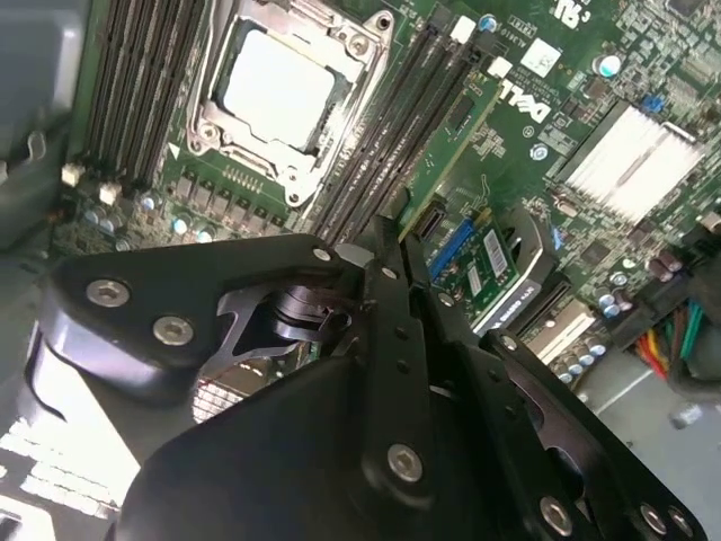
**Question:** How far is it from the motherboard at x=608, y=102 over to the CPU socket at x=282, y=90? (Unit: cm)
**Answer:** I get 14.7 cm.

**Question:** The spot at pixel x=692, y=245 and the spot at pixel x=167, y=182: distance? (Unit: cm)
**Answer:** Looks like 27.7 cm.

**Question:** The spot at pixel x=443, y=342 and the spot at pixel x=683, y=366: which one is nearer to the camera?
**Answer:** Looks like the spot at pixel x=443, y=342.

